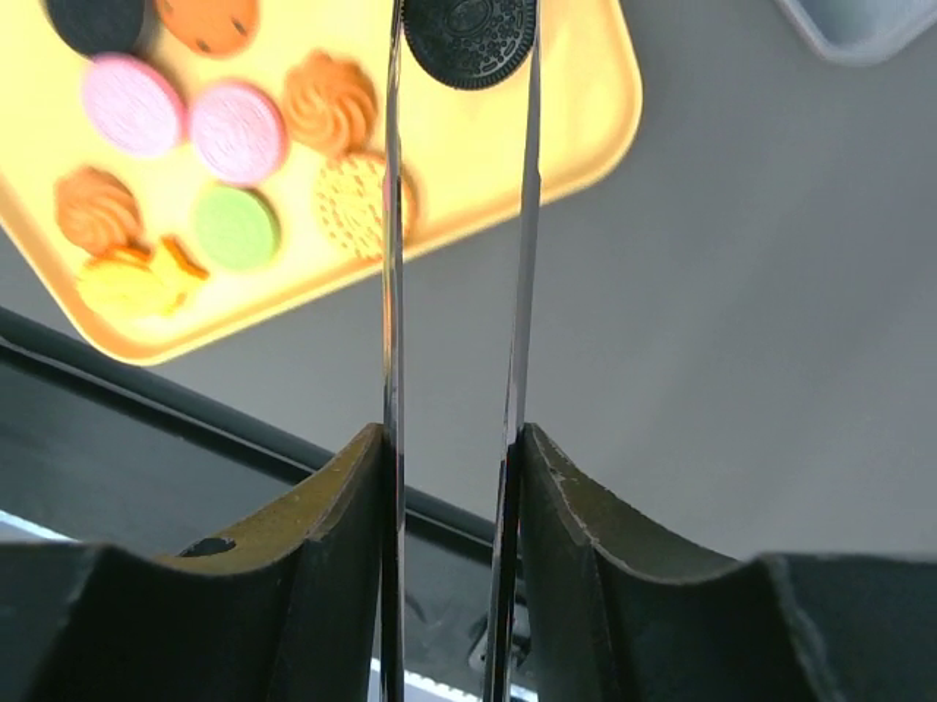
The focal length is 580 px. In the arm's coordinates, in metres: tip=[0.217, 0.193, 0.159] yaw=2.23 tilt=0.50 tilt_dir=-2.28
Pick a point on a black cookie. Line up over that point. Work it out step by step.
Black cookie: at (472, 37)
Going straight down, the gripper lands at: (490, 287)
Gap right in the picture ≈ -0.001 m
Gap up in the picture ≈ 0.097 m
Picture right, in the arm's axes = (cos(yaw), sin(yaw)) = (cos(2.23), sin(2.23)) = (-0.612, 0.790)
Picture up, in the arm's axes = (-sin(yaw), cos(yaw)) = (-0.790, -0.612)
Move = gap right × picture right + gap up × picture up = -0.001 × (-0.612, 0.790) + 0.097 × (-0.790, -0.612) = (-0.076, -0.060) m
Target = tip + move = (0.217, 0.193) + (-0.076, -0.060) = (0.141, 0.133) m
Distance to move = √((-0.076)² + (-0.060)²) = 0.097 m
Already lined up (within 0.02 m)? 0.097 ≥ 0.02, so no
